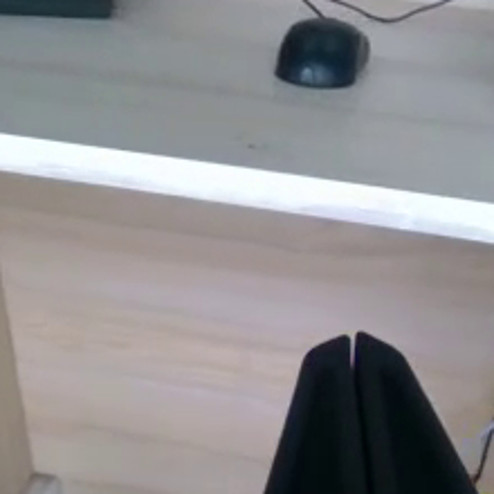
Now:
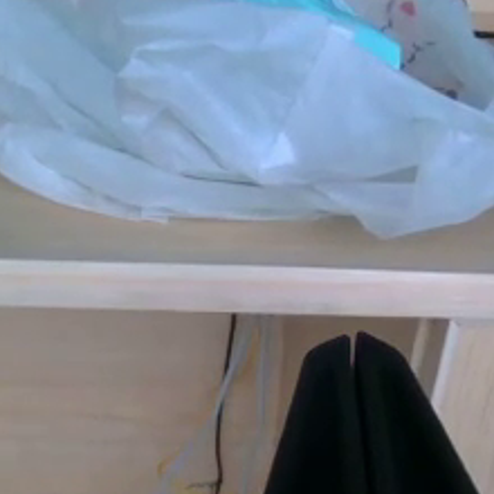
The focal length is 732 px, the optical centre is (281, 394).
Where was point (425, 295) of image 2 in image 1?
out of view
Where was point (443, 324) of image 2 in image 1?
out of view
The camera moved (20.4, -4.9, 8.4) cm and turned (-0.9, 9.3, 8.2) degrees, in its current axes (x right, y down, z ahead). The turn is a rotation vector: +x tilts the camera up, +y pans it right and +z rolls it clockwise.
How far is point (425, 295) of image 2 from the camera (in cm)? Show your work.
Match in image 1: out of view, so can't triangulate
Estimated depth ~ 27.0 cm
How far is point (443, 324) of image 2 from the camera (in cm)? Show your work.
Match in image 1: out of view, so can't triangulate
Estimated depth ~ 28.6 cm
